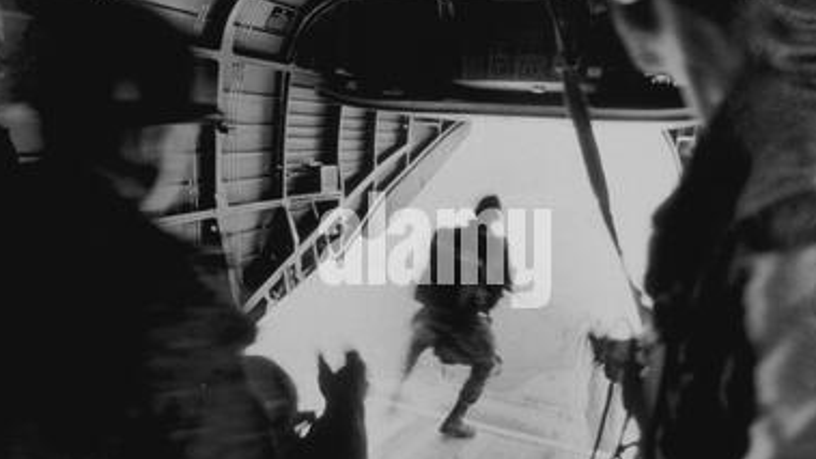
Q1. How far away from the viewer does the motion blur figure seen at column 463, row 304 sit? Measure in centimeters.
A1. approx. 467.7 cm

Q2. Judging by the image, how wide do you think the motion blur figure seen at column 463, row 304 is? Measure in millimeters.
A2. approx. 523 mm

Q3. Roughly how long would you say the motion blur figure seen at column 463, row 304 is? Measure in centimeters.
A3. approx. 165.0 cm

